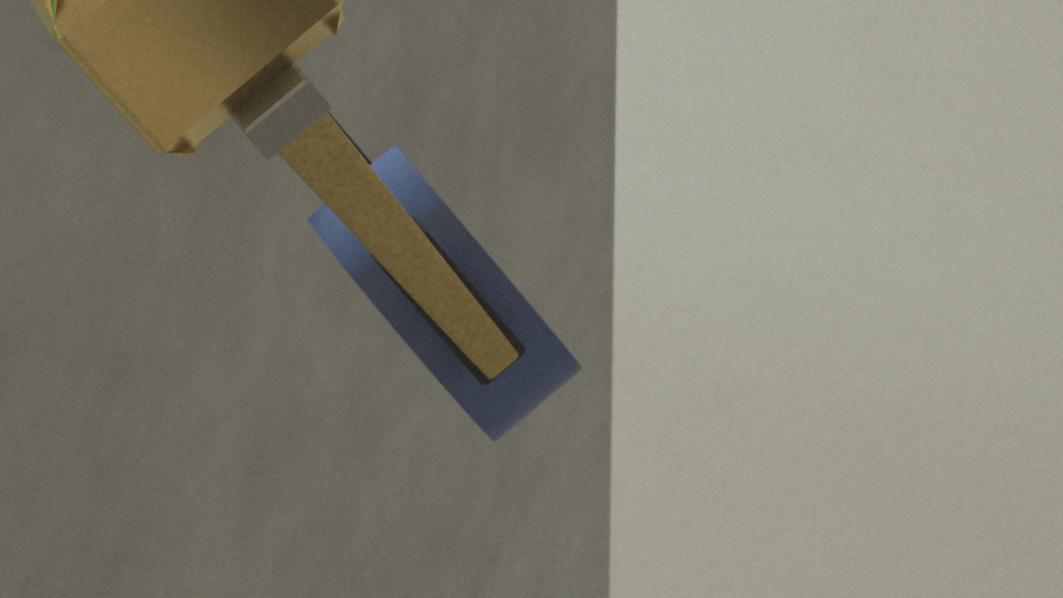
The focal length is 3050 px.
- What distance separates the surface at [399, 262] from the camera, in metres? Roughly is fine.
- about 0.5 m
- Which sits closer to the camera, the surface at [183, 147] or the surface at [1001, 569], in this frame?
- the surface at [183, 147]
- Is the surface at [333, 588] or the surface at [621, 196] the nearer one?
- the surface at [333, 588]
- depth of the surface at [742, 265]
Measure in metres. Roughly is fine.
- about 2.0 m
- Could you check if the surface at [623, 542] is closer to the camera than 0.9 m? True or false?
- false
